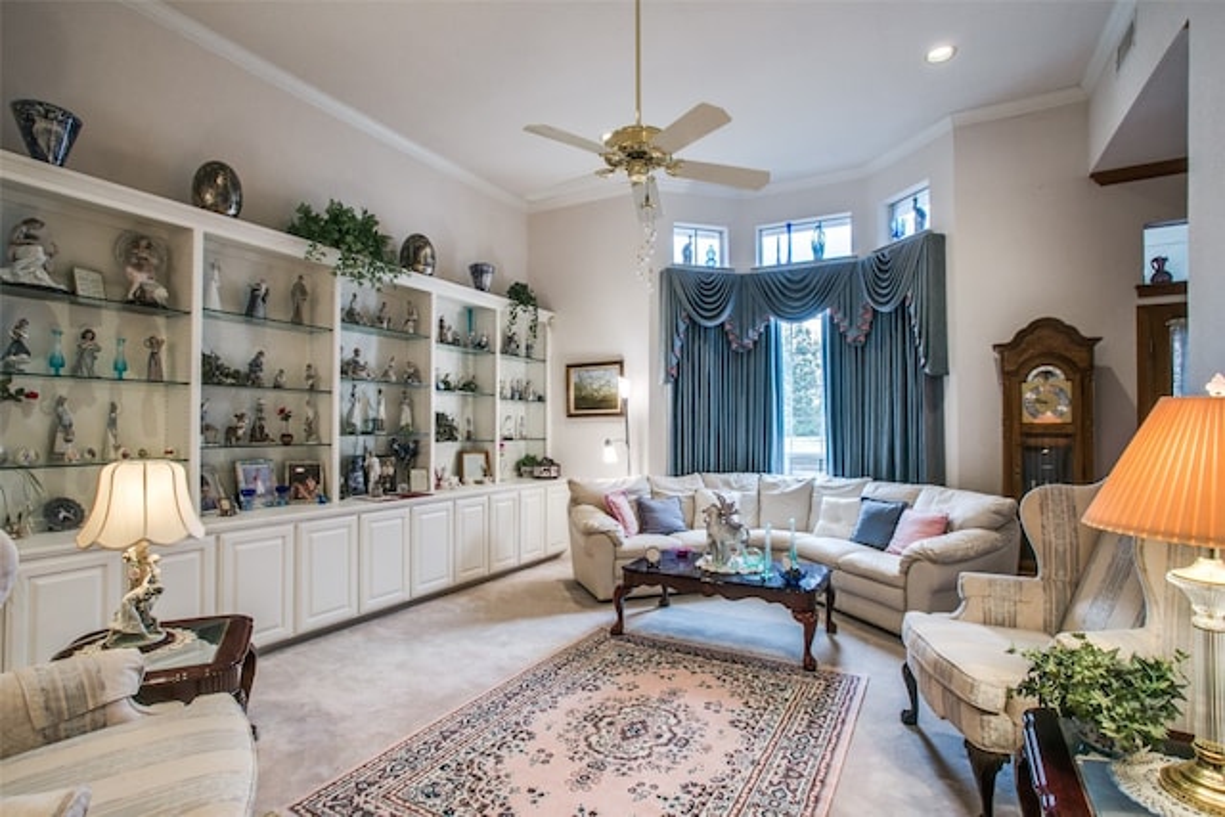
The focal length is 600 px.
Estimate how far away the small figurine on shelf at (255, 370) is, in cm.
380.3
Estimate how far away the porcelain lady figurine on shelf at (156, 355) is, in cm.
329.5
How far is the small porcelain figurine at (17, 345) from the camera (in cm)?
282.6
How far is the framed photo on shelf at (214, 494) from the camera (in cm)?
351.2
